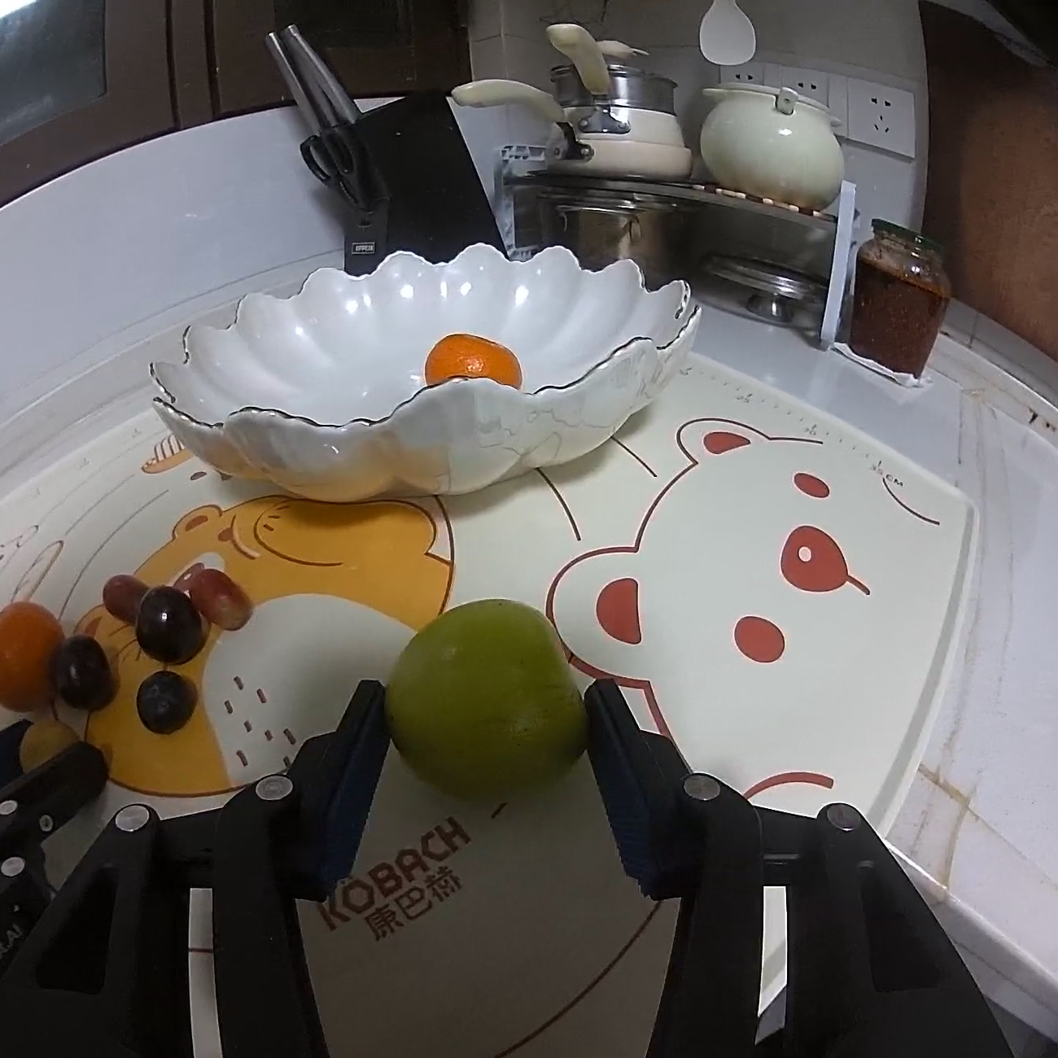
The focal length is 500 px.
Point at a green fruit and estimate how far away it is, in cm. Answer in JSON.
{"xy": [485, 703], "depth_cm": 9.6}
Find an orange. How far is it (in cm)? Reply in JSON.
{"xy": [458, 354], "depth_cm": 22.3}
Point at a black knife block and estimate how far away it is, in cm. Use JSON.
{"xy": [430, 211], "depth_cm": 38.9}
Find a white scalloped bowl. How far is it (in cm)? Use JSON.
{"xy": [308, 395], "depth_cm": 28.7}
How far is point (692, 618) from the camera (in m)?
0.160
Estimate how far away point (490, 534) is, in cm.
19.7
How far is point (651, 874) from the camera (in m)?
0.063
